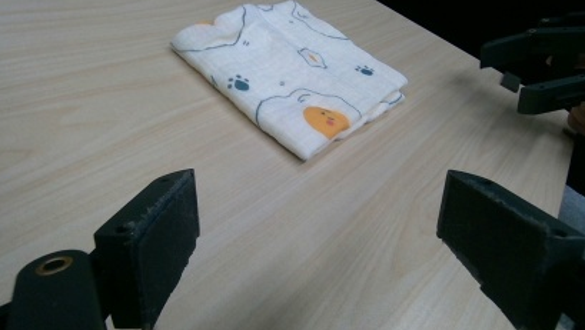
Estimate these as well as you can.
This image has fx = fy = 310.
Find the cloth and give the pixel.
(292, 72)

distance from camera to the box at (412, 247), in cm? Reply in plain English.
I can't tell, because I don't see any box.

